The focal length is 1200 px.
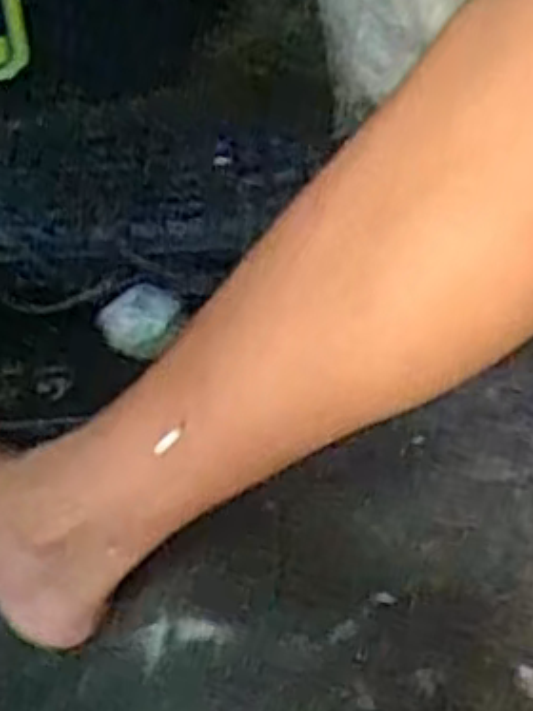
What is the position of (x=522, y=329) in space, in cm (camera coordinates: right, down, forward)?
(9.9, -0.9, 48.9)

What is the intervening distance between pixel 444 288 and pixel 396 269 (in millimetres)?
20

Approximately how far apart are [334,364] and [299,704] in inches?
10.10

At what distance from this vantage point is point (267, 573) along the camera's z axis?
731mm

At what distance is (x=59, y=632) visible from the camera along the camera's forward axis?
66.6 cm

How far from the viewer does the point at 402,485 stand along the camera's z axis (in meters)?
0.773

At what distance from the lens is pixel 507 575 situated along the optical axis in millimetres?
742

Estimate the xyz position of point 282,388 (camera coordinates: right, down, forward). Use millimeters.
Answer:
(7, 15, 543)

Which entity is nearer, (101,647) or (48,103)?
(101,647)

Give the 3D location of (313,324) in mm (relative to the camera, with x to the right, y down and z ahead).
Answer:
(19, -12, 519)

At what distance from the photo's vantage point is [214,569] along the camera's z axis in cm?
72.9

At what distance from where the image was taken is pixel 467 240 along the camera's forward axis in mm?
473

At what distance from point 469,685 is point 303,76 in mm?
544

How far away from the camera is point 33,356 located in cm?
77.3

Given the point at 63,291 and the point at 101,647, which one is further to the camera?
the point at 63,291

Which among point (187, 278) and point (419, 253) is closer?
point (419, 253)

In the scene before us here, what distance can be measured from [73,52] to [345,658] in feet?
1.625

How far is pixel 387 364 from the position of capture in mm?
517

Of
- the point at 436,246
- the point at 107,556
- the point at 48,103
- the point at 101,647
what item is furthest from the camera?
the point at 48,103

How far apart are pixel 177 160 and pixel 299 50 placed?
0.262 metres

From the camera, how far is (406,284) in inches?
19.41

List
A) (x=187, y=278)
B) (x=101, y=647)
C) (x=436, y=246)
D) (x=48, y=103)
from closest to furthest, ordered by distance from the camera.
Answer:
(x=436, y=246), (x=101, y=647), (x=187, y=278), (x=48, y=103)

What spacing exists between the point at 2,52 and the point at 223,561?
39.3 cm
